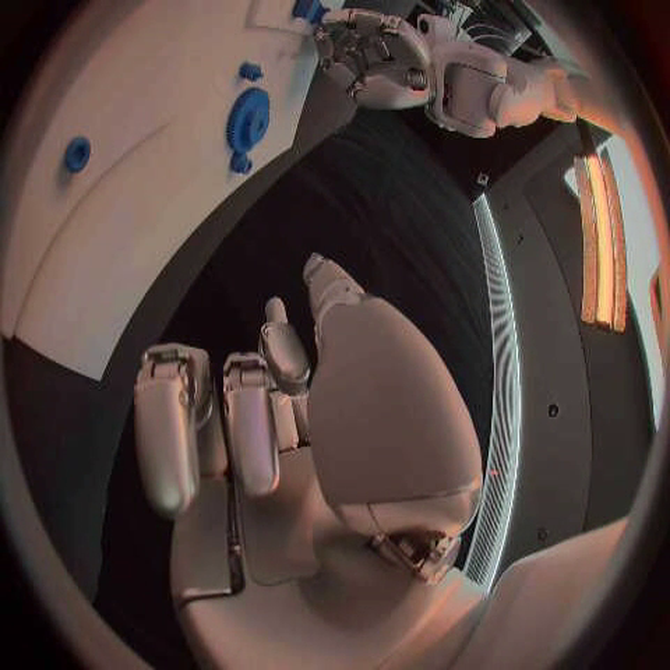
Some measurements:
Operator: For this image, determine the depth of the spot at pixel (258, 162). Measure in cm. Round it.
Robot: 22
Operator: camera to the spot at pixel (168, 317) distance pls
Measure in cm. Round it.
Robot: 20
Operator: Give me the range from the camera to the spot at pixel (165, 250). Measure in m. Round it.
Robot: 0.14
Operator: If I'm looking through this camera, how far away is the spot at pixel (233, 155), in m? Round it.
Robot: 0.16
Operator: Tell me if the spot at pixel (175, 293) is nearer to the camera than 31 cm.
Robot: Yes.
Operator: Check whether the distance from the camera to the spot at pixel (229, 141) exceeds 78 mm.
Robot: Yes.
